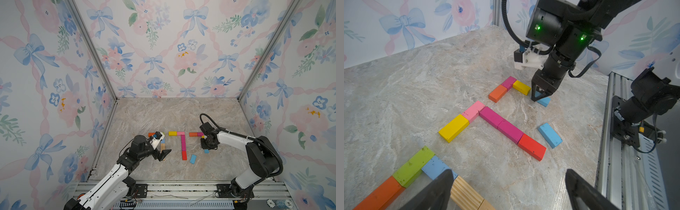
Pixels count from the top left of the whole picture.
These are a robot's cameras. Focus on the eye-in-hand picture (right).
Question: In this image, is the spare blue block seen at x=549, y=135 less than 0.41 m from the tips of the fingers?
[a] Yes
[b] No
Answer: a

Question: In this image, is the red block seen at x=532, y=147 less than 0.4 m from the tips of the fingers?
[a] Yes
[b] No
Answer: a

